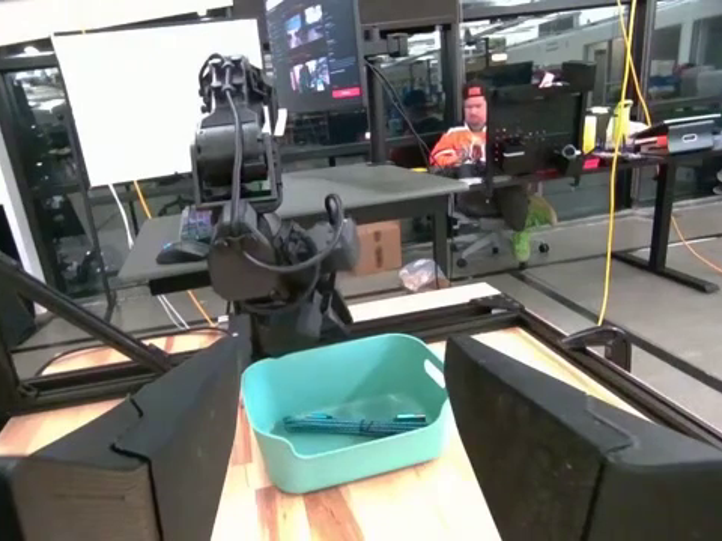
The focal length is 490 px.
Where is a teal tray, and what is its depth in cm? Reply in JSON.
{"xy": [372, 377], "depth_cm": 53.7}
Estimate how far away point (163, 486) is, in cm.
6.2
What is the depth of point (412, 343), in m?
0.529
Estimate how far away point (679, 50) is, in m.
3.666
